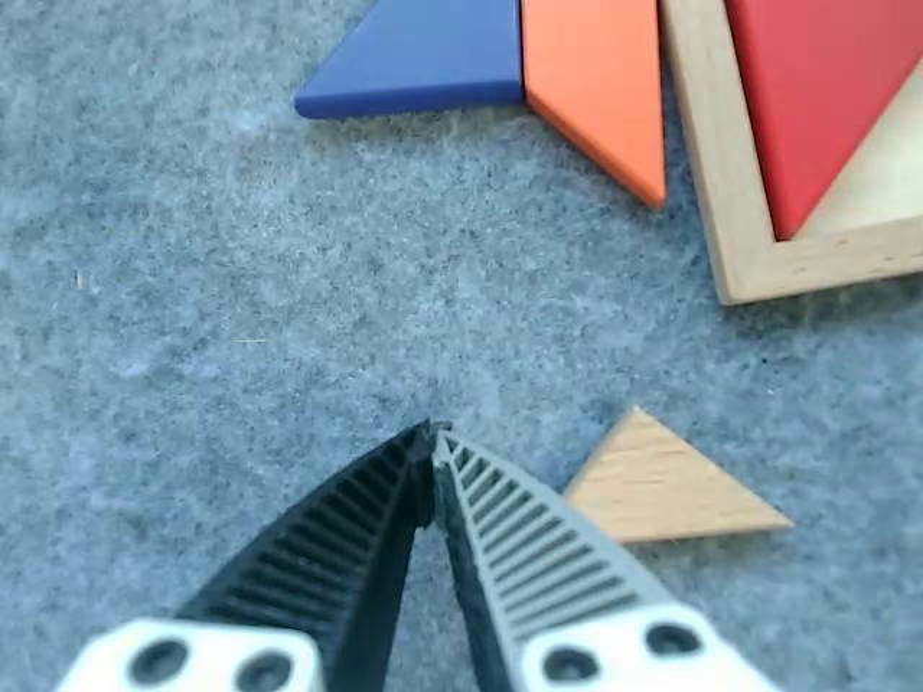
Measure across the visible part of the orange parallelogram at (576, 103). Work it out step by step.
Physical size ≈ 2.4 cm
Endpoints: (530, 105), (661, 100)
Apparent size = √((661 - 530)² + (105 - 100)²) = 131 px
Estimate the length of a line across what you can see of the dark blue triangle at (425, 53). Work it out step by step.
Physical size ≈ 3.9 cm
Endpoints: (321, 62), (519, 46)
Apparent size = √((519 - 321)² + (62 - 46)²) = 199 px
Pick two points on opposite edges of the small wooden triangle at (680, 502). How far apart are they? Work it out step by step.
Physical size ≈ 1.7 cm
Endpoints: (652, 541), (712, 461)
Apparent size = √((712 - 652)² + (541 - 461)²) = 100 px
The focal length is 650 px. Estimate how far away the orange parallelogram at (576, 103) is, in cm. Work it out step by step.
Depth = focal length · physical size / apparent size = 650 · 2.4 / 131 = 11.9 cm
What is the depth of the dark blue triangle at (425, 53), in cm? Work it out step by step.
Depth = focal length · physical size / apparent size = 650 · 3.9 / 199 = 12.7 cm
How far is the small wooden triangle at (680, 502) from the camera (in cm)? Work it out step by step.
Depth = focal length · physical size / apparent size = 650 · 1.7 / 100 = 11.1 cm
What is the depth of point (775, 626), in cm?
11.8
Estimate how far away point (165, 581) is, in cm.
13.3
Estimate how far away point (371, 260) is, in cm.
13.2
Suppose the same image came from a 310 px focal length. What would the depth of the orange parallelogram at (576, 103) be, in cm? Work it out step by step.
Depth = focal length · physical size / apparent size = 310 · 2.4 / 131 = 5.7 cm
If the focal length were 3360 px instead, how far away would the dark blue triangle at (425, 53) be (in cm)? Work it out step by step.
Depth = focal length · physical size / apparent size = 3360 · 3.9 / 199 = 65.8 cm
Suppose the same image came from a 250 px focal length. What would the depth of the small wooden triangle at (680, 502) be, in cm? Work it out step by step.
Depth = focal length · physical size / apparent size = 250 · 1.7 / 100 = 4.2 cm
